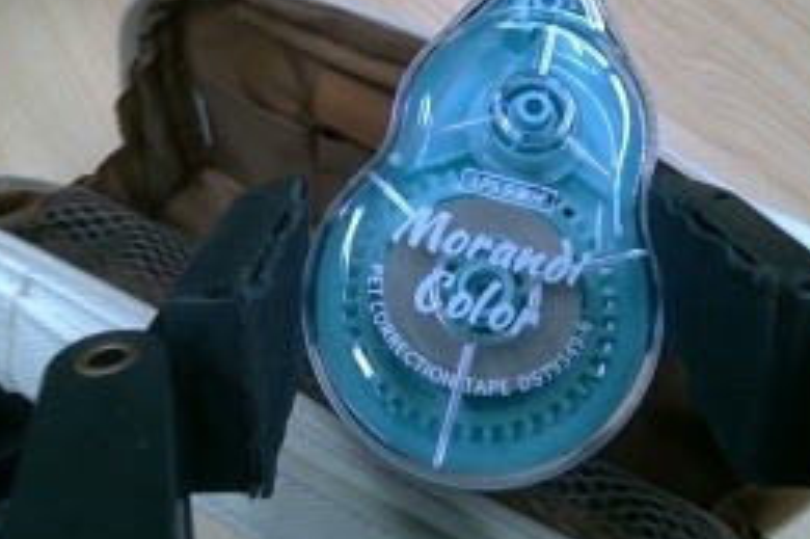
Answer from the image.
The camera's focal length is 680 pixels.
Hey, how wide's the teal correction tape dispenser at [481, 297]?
3.9 cm.
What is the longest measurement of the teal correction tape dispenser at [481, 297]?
6.4 cm.
